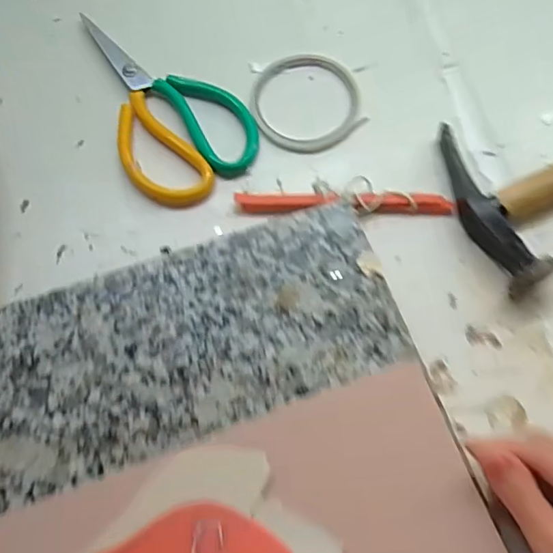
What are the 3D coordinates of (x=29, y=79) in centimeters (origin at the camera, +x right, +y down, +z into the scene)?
(-20.0, -15.9, 41.1)

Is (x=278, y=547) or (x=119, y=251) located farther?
(x=119, y=251)

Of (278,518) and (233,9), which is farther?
(233,9)

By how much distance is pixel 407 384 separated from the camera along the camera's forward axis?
31.7 centimetres

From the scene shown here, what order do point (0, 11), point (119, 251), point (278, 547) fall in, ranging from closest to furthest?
1. point (278, 547)
2. point (119, 251)
3. point (0, 11)

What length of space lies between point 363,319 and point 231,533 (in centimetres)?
14.9

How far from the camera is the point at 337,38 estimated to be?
0.432 metres

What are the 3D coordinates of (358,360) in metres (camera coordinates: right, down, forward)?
(0.052, 0.053, 0.322)

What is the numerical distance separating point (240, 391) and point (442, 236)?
0.186 m

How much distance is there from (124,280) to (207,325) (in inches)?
2.48

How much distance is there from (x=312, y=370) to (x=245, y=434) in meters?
0.056

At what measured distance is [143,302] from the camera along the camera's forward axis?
1.080 feet

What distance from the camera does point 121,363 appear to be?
31.7cm

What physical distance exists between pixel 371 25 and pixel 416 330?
26.8cm

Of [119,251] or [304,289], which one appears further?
[119,251]

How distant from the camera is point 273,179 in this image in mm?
390

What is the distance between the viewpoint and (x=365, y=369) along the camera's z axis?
32.0 centimetres

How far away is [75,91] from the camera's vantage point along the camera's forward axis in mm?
407

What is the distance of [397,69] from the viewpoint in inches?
16.67

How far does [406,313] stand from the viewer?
35.9 cm

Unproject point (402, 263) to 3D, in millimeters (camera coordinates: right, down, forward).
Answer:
(92, -10, 371)

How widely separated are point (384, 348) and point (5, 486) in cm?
23.9

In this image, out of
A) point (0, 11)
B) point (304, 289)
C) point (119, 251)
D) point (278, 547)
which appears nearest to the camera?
point (278, 547)
